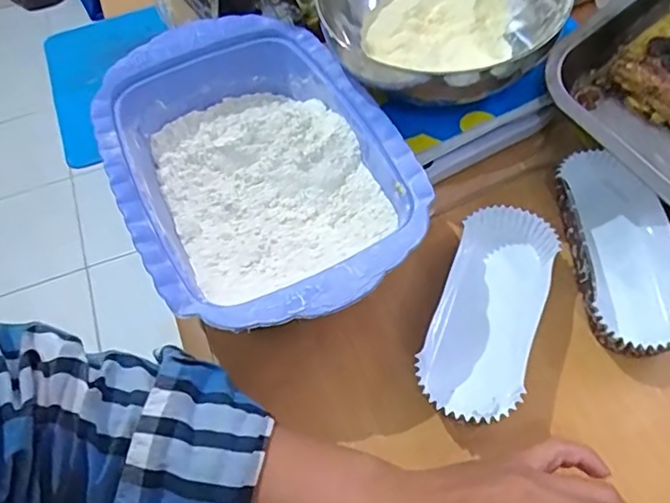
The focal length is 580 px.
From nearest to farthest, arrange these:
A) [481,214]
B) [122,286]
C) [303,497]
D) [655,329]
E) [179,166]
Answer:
[303,497]
[655,329]
[481,214]
[179,166]
[122,286]

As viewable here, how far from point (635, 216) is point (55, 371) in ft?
1.238

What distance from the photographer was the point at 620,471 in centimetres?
32.4

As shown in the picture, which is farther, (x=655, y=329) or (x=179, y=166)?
(x=179, y=166)

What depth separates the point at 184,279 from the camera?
33.6 cm

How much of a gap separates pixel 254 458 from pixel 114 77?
29.5 centimetres

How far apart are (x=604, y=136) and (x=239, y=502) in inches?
13.53

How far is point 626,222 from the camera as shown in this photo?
403 millimetres

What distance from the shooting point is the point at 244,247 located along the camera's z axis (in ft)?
1.275

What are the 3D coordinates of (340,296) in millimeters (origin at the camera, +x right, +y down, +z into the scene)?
(3, 24, 311)

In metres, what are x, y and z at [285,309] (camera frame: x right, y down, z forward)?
(-0.026, 0.030, 0.307)

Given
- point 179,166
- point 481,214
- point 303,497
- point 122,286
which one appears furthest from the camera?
point 122,286

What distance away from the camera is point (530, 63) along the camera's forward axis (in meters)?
0.370

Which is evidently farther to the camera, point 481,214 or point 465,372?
point 481,214

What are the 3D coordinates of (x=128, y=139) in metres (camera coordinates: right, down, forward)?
(-0.148, -0.081, 0.417)

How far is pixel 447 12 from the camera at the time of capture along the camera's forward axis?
1.468 ft

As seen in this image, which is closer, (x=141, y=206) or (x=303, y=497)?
(x=303, y=497)

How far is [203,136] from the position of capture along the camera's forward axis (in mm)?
453

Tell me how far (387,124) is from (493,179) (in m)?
0.102

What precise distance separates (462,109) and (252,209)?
0.542 ft

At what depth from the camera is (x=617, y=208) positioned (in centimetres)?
40.7

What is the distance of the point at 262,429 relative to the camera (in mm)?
294

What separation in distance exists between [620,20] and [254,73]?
279 millimetres
